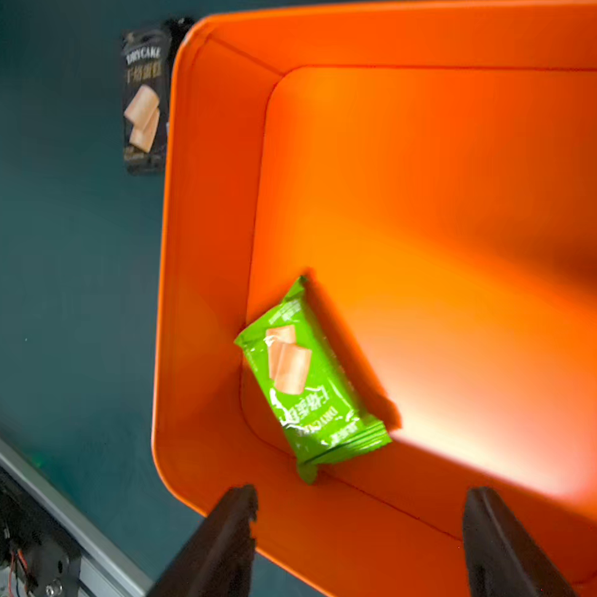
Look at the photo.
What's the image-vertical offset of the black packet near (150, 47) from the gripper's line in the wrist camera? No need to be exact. up by 95mm
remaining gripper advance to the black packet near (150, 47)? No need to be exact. about 190mm
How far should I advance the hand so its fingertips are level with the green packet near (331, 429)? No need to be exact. about 81mm
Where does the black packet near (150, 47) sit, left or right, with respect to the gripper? left
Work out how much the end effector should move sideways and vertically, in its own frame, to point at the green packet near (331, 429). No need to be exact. left by 6mm and down by 54mm
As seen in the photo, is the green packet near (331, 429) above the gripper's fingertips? yes
